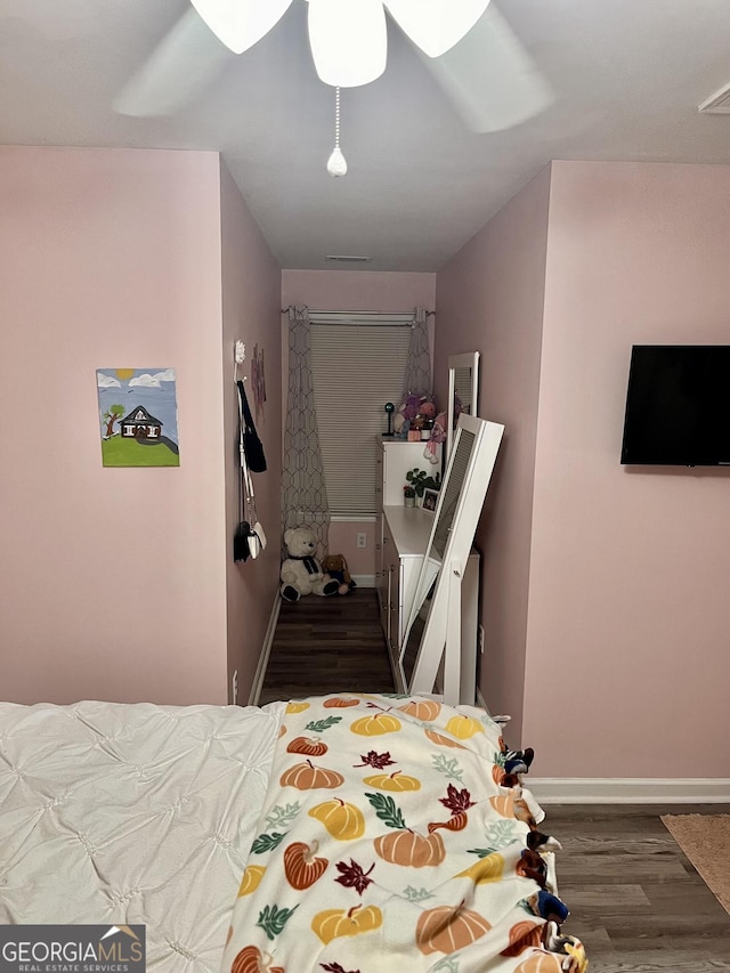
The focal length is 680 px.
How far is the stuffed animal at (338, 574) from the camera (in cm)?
535.2
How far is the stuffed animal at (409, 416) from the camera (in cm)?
500.0
